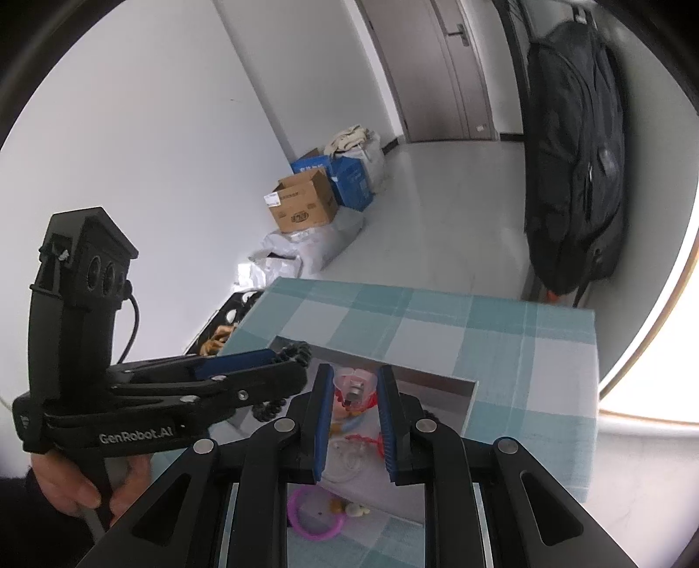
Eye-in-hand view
Prompt: The surface at (x=521, y=348) — depth?
Response: around 217 mm

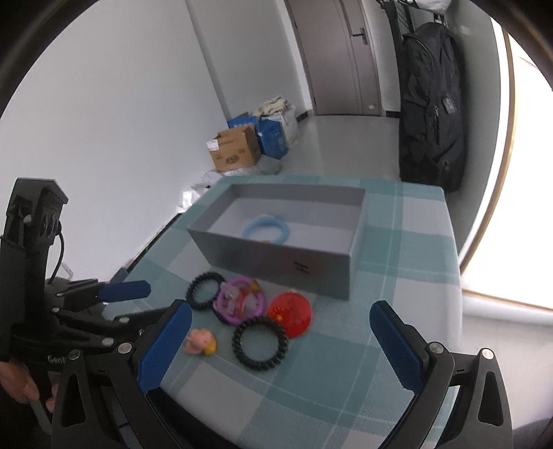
Prompt: The surface at (x=458, y=253) — depth?
Response: around 347 mm

